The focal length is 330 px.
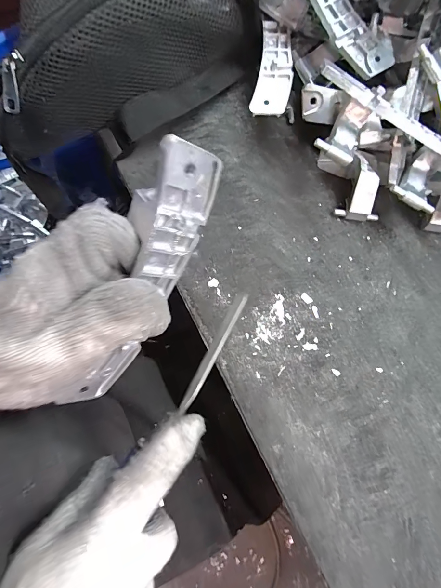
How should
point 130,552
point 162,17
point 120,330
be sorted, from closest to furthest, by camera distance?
point 120,330 → point 130,552 → point 162,17

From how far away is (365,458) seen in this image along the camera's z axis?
27.2 cm

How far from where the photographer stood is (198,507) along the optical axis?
41.0 centimetres

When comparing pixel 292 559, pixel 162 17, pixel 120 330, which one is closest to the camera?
pixel 120 330

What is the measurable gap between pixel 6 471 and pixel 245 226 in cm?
23.5

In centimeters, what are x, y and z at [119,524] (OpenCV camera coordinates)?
(-5.6, 12.7, 19.3)

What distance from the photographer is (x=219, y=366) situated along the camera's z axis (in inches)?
11.25

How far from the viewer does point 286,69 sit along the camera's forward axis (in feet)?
0.909

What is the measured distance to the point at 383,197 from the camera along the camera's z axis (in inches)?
11.84

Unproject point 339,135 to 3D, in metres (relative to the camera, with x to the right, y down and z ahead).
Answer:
(0.093, -0.123, 0.250)

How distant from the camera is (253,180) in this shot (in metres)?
0.310

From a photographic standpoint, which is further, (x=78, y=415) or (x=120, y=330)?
(x=78, y=415)

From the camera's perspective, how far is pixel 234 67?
317mm

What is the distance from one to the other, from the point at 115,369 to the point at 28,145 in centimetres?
23.9

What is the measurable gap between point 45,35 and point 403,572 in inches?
18.91

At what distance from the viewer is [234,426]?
44.8 centimetres

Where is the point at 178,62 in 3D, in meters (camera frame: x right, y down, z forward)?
(-0.039, -0.216, 0.301)

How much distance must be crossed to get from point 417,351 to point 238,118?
27.1cm

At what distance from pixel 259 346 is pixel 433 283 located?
167 mm

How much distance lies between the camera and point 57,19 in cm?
23.6

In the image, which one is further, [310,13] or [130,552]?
[310,13]

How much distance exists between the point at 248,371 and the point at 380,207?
0.192 m
